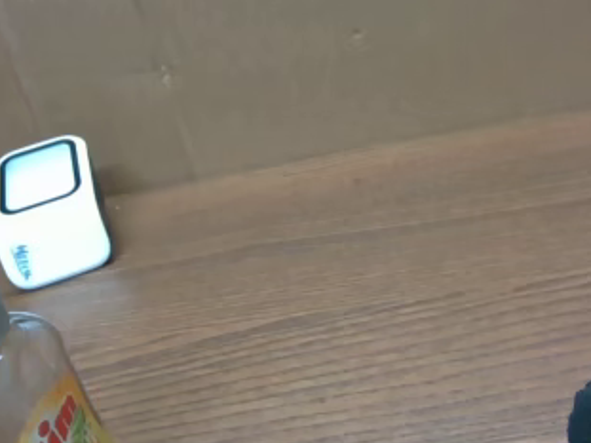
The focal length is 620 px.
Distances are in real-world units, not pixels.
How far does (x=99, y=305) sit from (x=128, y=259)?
2.50 inches

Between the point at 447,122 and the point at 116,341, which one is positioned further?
the point at 447,122

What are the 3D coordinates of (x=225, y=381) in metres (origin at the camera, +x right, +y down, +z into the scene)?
(-0.043, 0.096, 0.378)

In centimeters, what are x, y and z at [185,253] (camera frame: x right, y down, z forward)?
(-9.4, 2.7, 52.2)

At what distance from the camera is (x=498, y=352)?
0.350m

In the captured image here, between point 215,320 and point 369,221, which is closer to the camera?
point 215,320

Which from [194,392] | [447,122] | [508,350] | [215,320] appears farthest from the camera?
[447,122]

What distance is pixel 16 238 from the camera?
19.69 inches

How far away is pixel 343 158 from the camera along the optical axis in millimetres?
618

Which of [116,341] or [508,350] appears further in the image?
[116,341]

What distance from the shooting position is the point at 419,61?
58.2cm

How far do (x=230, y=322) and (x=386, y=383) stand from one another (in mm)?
125

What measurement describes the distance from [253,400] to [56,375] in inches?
5.95

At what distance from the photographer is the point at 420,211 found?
49.8 centimetres

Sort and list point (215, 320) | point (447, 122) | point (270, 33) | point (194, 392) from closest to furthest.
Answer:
point (194, 392) < point (215, 320) < point (270, 33) < point (447, 122)

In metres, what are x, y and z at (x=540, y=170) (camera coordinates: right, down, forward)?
(0.202, -0.043, 0.513)

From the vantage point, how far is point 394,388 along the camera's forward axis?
34.3cm

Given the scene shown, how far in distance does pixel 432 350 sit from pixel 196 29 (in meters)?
0.377

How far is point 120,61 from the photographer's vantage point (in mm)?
596

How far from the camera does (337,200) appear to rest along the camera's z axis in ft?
1.788

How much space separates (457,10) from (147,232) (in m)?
0.351

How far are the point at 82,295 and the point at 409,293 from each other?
0.264 m

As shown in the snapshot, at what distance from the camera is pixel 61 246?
0.510m
